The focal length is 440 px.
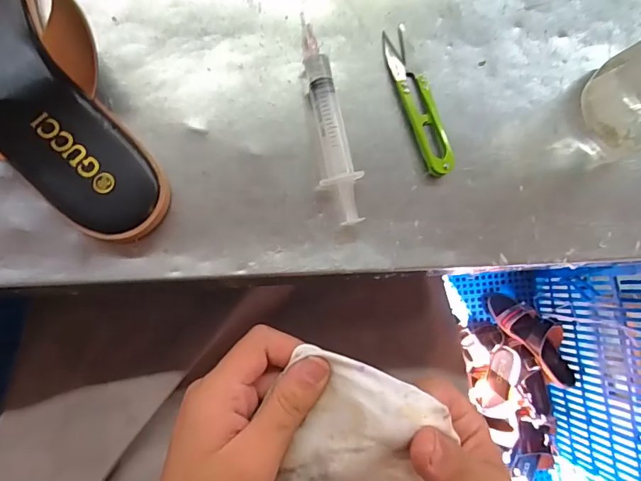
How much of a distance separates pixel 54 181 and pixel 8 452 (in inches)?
9.98

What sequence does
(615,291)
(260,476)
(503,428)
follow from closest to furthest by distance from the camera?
(260,476) → (615,291) → (503,428)

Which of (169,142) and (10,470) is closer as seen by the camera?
(169,142)

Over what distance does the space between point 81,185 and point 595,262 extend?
0.33 m

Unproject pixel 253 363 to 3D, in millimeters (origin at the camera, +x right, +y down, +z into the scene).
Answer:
(-35, 65, 230)

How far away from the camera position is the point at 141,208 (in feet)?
0.81

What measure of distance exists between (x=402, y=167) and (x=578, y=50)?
0.532ft

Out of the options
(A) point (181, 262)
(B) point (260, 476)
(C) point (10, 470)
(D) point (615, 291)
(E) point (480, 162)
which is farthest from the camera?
(D) point (615, 291)

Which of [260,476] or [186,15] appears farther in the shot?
[186,15]

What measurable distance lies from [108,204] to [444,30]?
0.25 m

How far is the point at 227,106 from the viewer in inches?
10.76

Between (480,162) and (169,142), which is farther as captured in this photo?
(480,162)

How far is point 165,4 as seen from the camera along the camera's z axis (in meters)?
0.27

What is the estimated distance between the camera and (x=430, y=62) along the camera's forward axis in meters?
0.30

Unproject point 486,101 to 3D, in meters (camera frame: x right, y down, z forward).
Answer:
(0.116, -0.096, 0.303)

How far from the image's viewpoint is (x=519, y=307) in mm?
1055

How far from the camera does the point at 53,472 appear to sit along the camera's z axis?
1.060 feet

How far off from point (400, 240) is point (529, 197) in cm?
10.0

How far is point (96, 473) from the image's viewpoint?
315mm

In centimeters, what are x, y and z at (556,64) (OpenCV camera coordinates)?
(17.0, -12.7, 31.4)

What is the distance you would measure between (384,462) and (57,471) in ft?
0.86

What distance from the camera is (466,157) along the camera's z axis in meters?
0.30

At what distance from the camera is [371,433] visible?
203 mm
